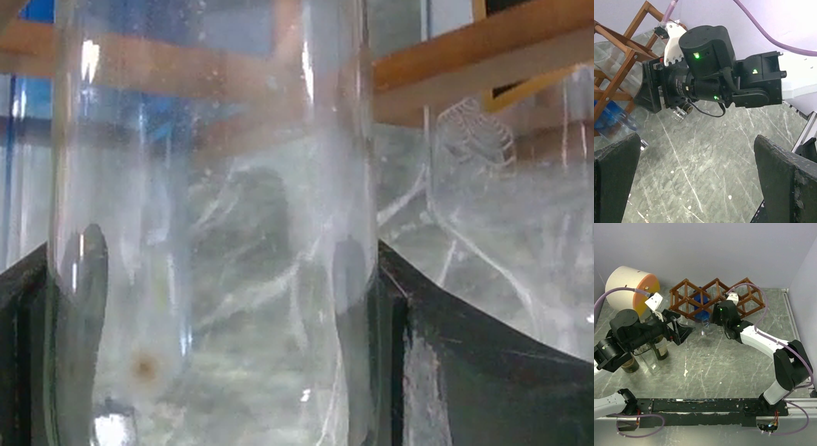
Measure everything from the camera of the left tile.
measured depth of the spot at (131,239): 4.4 inches
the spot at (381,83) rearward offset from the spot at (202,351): 1.8 inches
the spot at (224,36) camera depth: 4.3 inches
